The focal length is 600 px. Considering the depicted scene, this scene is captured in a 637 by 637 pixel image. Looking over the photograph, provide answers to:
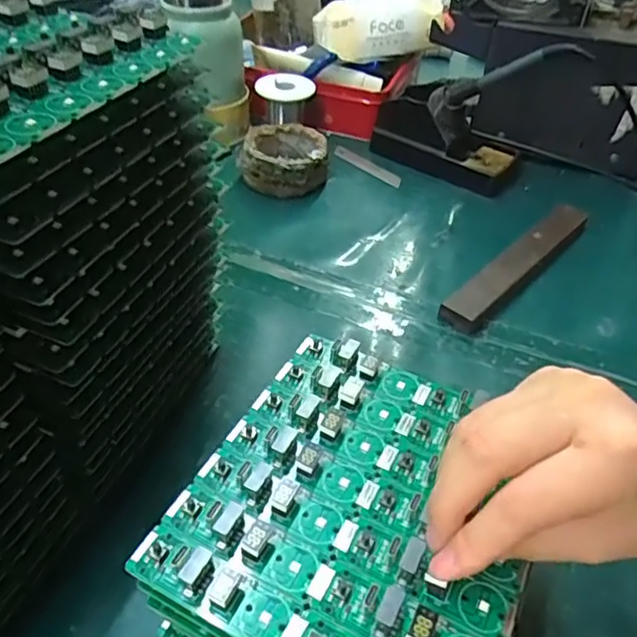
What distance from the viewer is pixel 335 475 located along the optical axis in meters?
0.266

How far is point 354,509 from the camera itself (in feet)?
0.833

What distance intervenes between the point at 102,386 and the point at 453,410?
0.581 feet

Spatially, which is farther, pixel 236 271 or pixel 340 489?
pixel 236 271

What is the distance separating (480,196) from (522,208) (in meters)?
0.045

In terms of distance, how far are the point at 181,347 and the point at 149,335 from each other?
5.8cm

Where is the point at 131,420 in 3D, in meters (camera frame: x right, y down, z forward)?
(-0.111, 0.060, 0.357)

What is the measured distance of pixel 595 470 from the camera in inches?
7.76

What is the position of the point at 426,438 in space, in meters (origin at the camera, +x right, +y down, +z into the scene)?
(0.050, 0.056, 0.281)

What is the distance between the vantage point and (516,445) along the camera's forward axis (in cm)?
20.7

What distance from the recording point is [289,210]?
59.0 cm

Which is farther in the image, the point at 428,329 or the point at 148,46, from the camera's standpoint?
the point at 428,329

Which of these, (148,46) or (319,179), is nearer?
(148,46)

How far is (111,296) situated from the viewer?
0.285 meters

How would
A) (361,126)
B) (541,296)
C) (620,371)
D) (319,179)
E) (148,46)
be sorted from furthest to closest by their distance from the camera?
1. (361,126)
2. (319,179)
3. (541,296)
4. (620,371)
5. (148,46)

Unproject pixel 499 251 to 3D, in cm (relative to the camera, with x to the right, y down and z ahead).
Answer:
(15.9, -5.9, 53.1)

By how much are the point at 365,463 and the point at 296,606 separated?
6.9 cm

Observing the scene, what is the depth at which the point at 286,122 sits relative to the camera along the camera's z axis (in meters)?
0.652

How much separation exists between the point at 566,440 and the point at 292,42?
2.215 feet

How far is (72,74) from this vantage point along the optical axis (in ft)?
0.855

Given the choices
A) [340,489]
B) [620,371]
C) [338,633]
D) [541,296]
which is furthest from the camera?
[541,296]

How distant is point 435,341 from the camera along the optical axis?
0.462 meters

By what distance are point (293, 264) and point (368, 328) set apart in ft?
0.317
